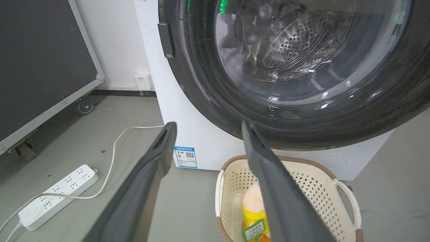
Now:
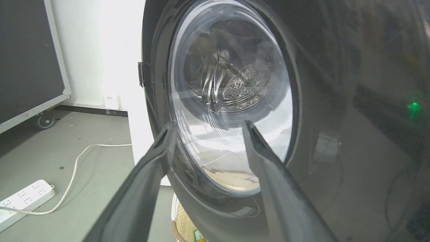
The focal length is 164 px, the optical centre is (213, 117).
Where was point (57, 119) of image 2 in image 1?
[96, 104]
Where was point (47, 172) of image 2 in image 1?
[90, 157]
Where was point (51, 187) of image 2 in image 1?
[94, 171]
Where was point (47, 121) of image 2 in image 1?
[86, 107]
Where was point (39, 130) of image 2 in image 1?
[81, 116]
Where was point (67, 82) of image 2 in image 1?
[98, 66]
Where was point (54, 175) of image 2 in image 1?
[96, 159]
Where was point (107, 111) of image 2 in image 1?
[141, 93]
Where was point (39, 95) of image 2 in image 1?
[74, 81]
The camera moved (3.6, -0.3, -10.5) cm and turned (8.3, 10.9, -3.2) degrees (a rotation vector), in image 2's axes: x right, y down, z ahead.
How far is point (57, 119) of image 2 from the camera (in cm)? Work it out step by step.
In image 1: (96, 104)
Lens distortion: too large to triangulate
Depth by eye ≈ 102.8 cm
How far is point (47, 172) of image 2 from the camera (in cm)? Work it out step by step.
In image 1: (90, 157)
Lens distortion: too large to triangulate
Depth by eye ≈ 67.3 cm
